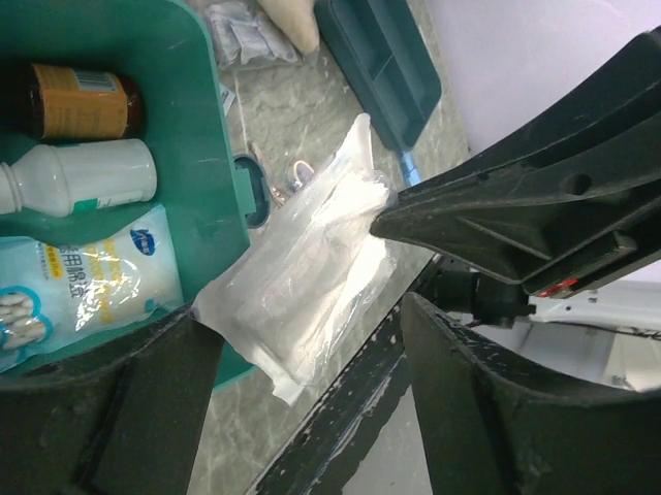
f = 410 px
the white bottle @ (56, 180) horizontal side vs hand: Left.
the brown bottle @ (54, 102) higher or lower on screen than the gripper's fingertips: Higher.
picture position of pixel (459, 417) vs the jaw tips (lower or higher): Lower.
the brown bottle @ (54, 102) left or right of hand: Left.
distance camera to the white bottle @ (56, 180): 24.0 cm.
